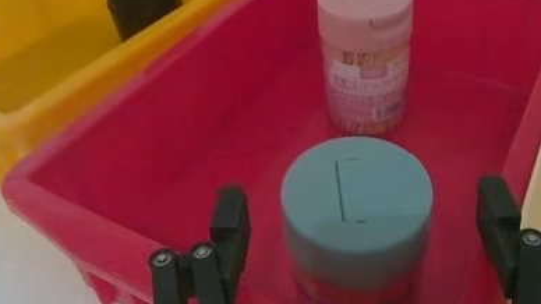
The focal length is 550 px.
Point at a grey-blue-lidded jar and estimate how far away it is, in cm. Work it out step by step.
Position in the image: (359, 197)
Opposite edges: (285, 229), (428, 220)
Size in pixels = √((428 − 285)² + (229 − 220)²) = 143 px
Real size ≈ 4.5 cm
Depth = focal length × real size ÷ size in pixels = 550 × 4.5 ÷ 143 = 17.3 cm
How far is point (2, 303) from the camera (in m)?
0.242
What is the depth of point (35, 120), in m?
0.237
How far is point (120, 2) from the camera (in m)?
0.362
